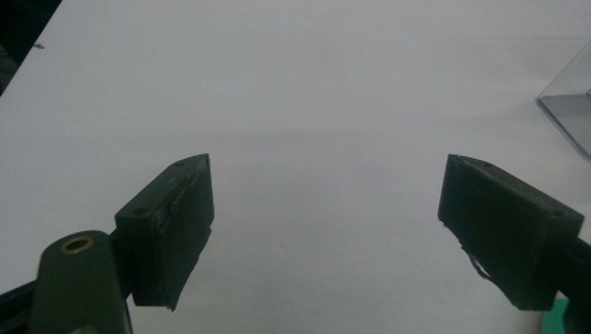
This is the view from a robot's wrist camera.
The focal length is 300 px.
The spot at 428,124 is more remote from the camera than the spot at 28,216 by 5 cm.
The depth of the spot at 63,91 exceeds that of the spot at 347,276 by 5 cm.
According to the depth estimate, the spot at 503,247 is 8 cm from the camera.
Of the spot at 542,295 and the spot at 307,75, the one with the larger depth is the spot at 307,75.
